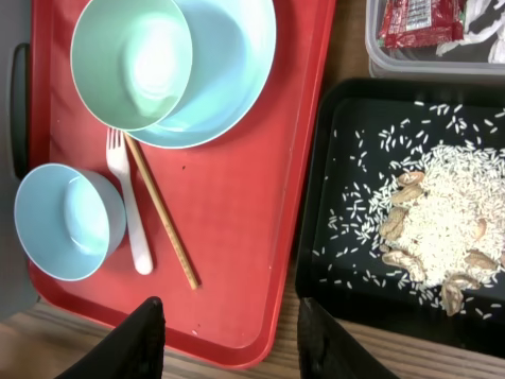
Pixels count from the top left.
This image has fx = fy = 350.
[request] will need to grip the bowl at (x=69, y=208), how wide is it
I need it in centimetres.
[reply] 11.6 cm.
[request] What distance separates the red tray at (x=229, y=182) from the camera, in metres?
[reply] 0.327 m.
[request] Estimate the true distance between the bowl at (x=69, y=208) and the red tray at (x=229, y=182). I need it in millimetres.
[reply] 193 mm.
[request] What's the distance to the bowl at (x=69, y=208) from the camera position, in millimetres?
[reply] 388 mm.
